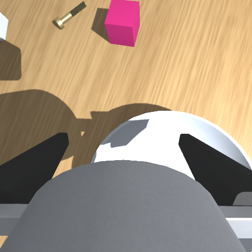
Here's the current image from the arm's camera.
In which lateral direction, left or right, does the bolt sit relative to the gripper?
Confirmed: left.

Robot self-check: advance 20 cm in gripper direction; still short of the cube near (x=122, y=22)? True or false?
False

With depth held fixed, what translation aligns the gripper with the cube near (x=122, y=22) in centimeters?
Shift 0.1 cm to the left and 9.7 cm up.

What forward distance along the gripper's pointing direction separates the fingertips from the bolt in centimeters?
Estimated 16.7 cm.

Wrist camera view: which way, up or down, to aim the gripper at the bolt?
Up in the wrist-cam view.

